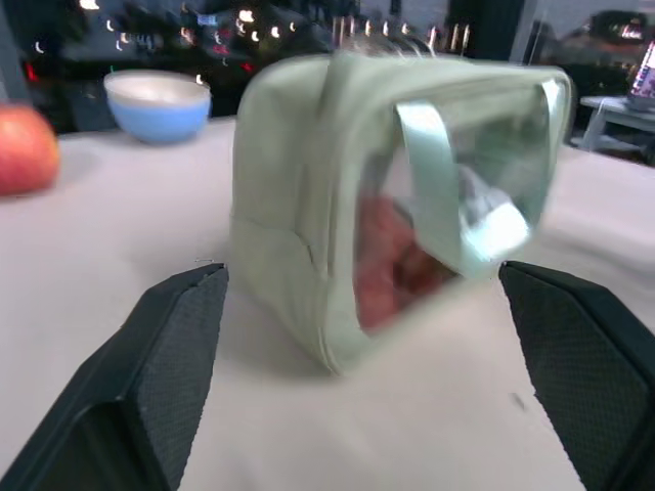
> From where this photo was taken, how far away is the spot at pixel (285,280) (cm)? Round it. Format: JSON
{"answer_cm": 22}
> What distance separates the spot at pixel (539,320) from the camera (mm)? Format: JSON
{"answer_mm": 86}
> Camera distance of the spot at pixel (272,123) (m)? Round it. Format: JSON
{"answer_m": 0.20}
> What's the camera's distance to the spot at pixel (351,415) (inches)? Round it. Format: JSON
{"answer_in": 8}
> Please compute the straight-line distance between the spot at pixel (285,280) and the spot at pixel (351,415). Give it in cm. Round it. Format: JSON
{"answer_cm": 8}
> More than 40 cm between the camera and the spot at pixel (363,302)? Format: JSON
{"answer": false}
